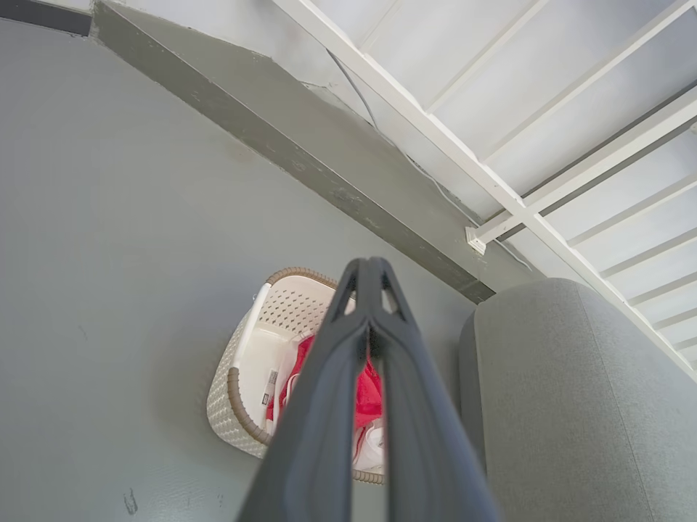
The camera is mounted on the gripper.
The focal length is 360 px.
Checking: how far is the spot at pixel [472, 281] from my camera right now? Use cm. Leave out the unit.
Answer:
97.0
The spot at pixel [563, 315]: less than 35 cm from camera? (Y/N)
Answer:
N
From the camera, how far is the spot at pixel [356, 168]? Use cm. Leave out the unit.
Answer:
85.1
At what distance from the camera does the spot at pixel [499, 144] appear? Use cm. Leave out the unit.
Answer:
83.3
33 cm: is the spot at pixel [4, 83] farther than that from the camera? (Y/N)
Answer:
Y
